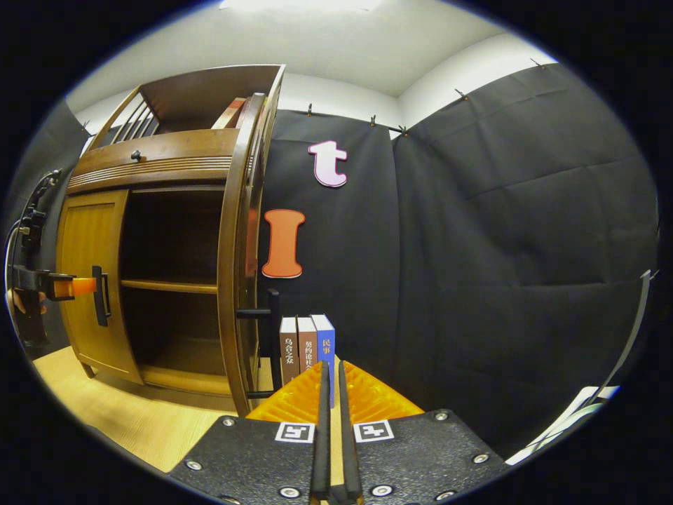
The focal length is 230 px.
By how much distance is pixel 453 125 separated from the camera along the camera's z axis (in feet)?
2.537

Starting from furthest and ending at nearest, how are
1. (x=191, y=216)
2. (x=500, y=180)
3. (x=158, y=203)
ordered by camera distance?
(x=191, y=216)
(x=500, y=180)
(x=158, y=203)

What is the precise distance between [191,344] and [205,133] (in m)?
0.773

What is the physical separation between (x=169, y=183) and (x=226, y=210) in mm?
376

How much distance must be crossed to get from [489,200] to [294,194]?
32.37 inches

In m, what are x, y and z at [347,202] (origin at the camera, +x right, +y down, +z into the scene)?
(0.054, -0.273, 1.053)

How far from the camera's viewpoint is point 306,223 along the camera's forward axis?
1.002 m

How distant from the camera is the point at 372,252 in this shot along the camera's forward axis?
105.7 cm

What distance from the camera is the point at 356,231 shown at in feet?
3.446

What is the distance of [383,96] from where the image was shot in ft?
6.456

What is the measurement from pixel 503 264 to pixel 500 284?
75 mm

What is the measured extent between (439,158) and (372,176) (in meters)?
0.366

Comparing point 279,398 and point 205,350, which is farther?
point 205,350

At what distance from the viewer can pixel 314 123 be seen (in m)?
1.057

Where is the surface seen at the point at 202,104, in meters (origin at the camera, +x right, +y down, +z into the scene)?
(-0.554, -0.728, 0.623)

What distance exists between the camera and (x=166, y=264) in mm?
657

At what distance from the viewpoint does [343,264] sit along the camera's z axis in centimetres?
102.5

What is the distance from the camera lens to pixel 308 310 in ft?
3.218

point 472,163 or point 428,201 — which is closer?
point 472,163

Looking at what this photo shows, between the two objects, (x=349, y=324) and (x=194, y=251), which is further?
(x=349, y=324)

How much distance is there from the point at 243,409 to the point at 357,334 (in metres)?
0.946

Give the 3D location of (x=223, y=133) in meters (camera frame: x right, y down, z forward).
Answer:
(-0.247, -0.306, 0.391)

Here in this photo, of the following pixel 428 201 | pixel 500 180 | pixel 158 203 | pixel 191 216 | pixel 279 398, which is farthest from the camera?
pixel 428 201
